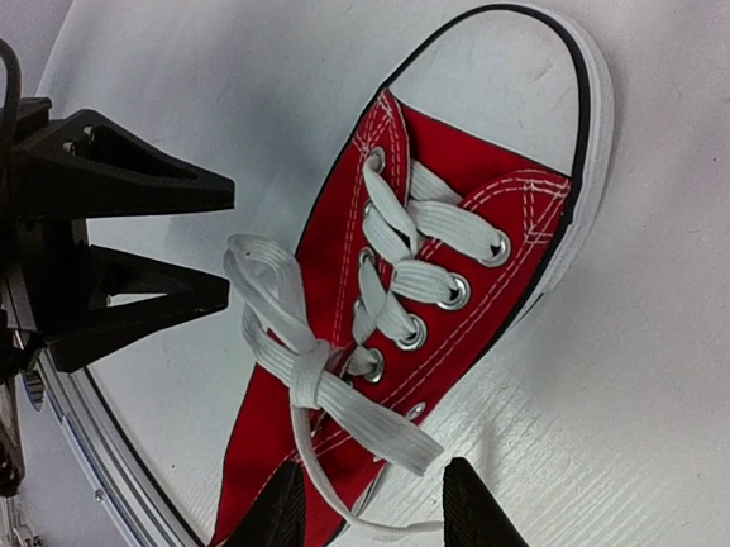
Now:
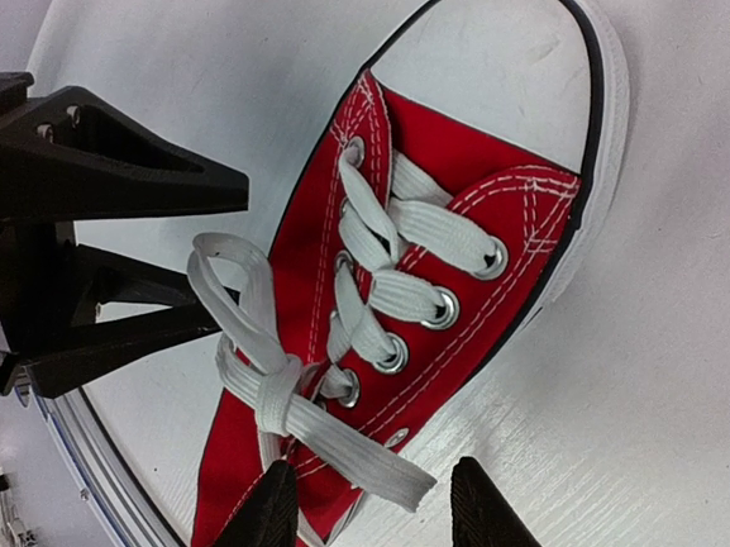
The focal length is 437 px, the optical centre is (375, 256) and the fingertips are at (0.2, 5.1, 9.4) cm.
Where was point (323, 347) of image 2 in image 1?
[348, 332]
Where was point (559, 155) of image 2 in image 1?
[553, 160]
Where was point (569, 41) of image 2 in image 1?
[561, 64]
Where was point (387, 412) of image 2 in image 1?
[408, 384]
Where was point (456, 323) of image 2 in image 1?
[467, 304]
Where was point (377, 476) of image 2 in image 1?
[399, 448]
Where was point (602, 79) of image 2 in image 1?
[589, 95]
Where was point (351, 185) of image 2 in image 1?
[374, 189]
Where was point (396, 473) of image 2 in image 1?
[416, 446]
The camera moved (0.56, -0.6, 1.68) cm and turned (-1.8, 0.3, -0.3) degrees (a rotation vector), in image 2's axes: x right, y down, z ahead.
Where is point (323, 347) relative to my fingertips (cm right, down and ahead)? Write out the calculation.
In image 1: (348, 332)
Lens distortion: small
Without the rotation = (348, 332) rotated by (1.8, -0.3, 0.3) degrees = (345, 318)
Parallax in y = 318 − 347 = -29 px
Pixels from centre = 318 − 256 = 62 px
Depth = (focal length × move down − pixels from centre × move ahead) ÷ parallax = (437 × (-0.6) − 62 × 1.68) ÷ (-29) = (-262.2 − 104.16) ÷ (-29) = -366.36 ÷ (-29) = 12.6 cm
Right of the camera = (x − centre x) × depth ÷ focal length = (323 − 375) × 12.6 ÷ 437 = -1.5 cm
Down from the camera = (y − centre y) × depth ÷ focal length = (347 − 256) × 12.6 ÷ 437 = 2.6 cm
From the fingertips = (right, down, depth) − fingertips = (-1.5, 2.6, 12.6) − (0.2, 5.1, 9.4) = (-1.7, -2.5, 3.2) cm
Would closing now pinch that exact spot? no
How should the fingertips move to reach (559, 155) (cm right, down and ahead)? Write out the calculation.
In image 1: (553, 160)
Lens distortion: too large to triangulate
Depth ≈ 8.9 cm
Right of the camera ≈ 4.1 cm
Down from the camera ≈ -2.2 cm
From the fingertips = (right, down, depth) − fingertips = (4.1, -2.2, 8.9) − (0.2, 5.1, 9.4) = (3.9, -7.3, -0.5) cm
Would closing now pinch that exact spot? no
